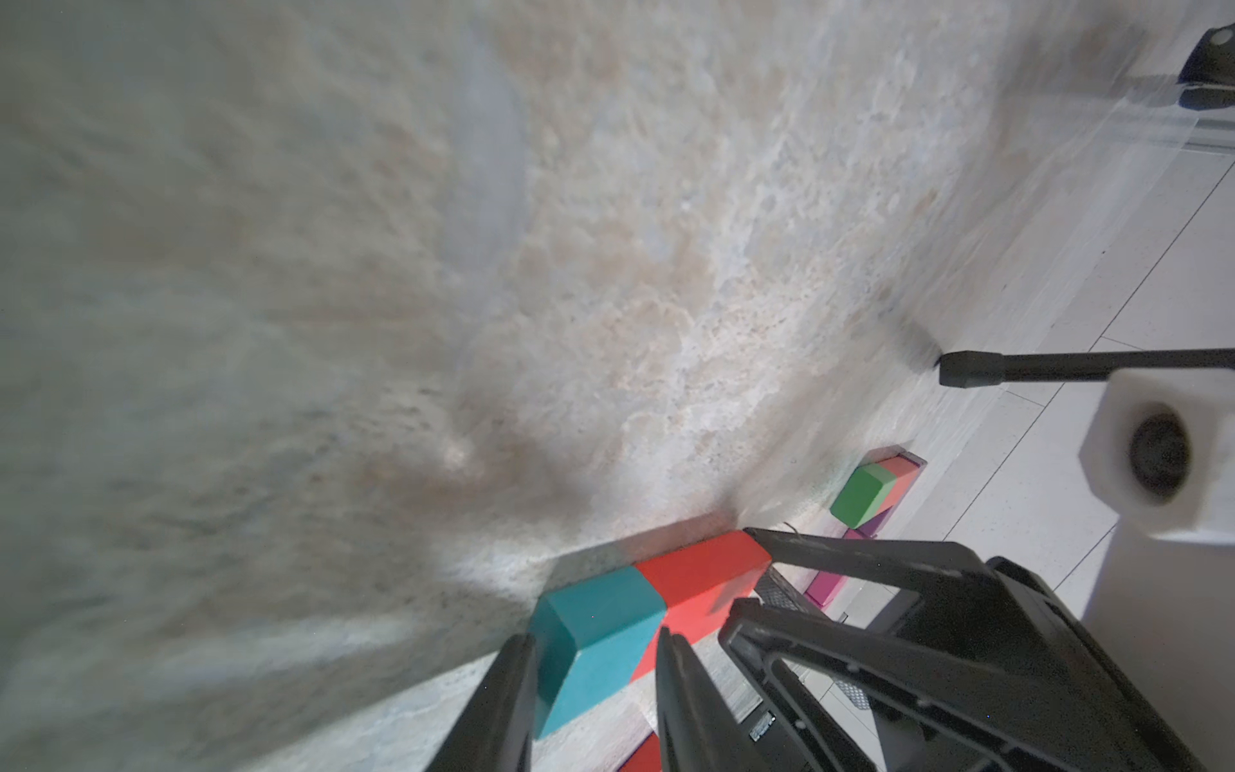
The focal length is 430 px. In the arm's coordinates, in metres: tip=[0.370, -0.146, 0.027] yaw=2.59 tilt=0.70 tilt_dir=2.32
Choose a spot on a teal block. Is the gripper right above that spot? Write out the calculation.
Teal block: at (595, 615)
Spot straight below the gripper: (600, 650)
Offset right in the image ≈ 0.002 m
Offset up in the image ≈ 0.005 m
Image right, in the arm's axes = (cos(yaw), sin(yaw)) = (cos(2.59), sin(2.59)) = (-0.852, 0.524)
Image up, in the arm's axes = (-sin(yaw), cos(yaw)) = (-0.524, -0.852)
Move = offset right * image right + offset up * image up = 0.002 * (-0.852, 0.524) + 0.005 * (-0.524, -0.852) = (-0.004, -0.003) m
Target = tip + move = (0.370, -0.146) + (-0.004, -0.003) = (0.366, -0.149) m
Distance to move = sqrt((-0.004)^2 + (-0.003)^2) = 0.005 m
Lined up (within 0.02 m)? 0.005 < 0.02, so yes
